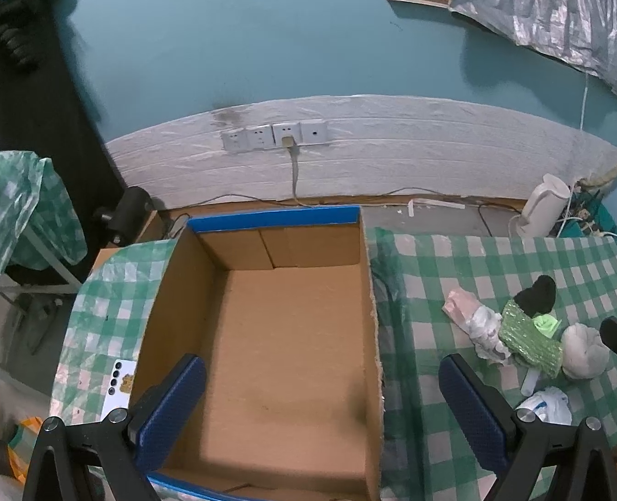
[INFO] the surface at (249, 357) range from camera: 33 centimetres
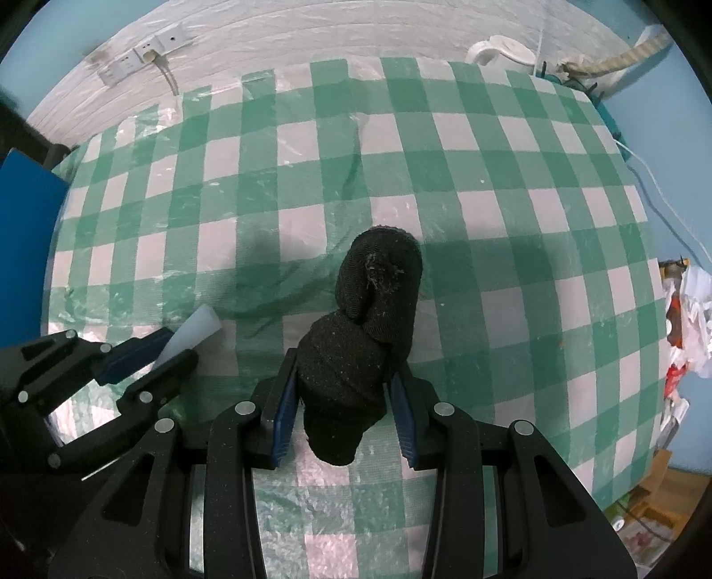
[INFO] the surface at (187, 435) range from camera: 6 centimetres
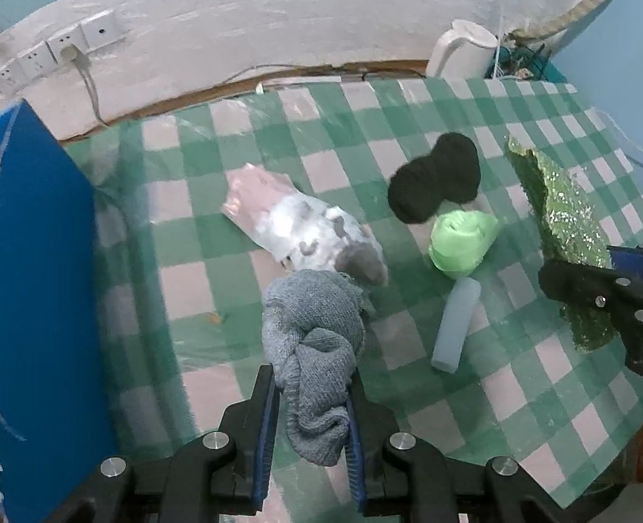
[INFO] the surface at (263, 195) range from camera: 21 centimetres
